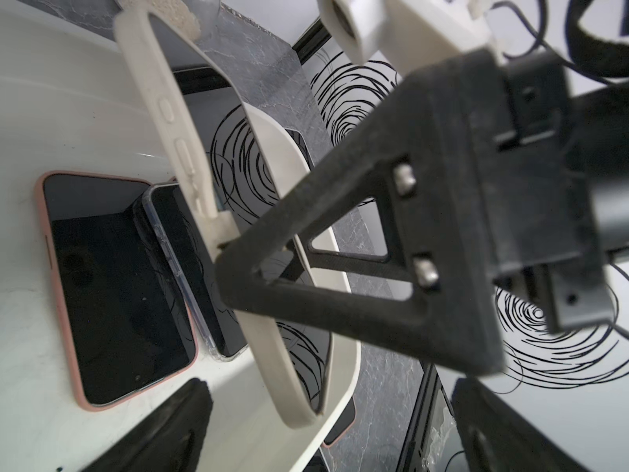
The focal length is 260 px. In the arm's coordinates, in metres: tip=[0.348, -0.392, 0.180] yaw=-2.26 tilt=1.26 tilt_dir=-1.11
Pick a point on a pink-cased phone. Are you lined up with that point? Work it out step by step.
Pink-cased phone: at (118, 285)
Spot straight below the gripper: (140, 405)
Error right in the image ≈ -0.042 m
Error up in the image ≈ 0.067 m
Image right, in the arm's axes = (cos(yaw), sin(yaw)) = (cos(-2.26), sin(-2.26)) = (-0.636, -0.772)
Image up, in the arm's axes = (-sin(yaw), cos(yaw)) = (0.772, -0.636)
Move = error right × image right + error up × image up = -0.042 × (-0.636, -0.772) + 0.067 × (0.772, -0.636) = (0.078, -0.010) m
Target = tip + move = (0.348, -0.392) + (0.078, -0.010) = (0.426, -0.402) m
Length of the move = √(0.078² + (-0.010)²) = 0.079 m
Lined up (within 0.02 m)? 0.079 ≥ 0.02, so no
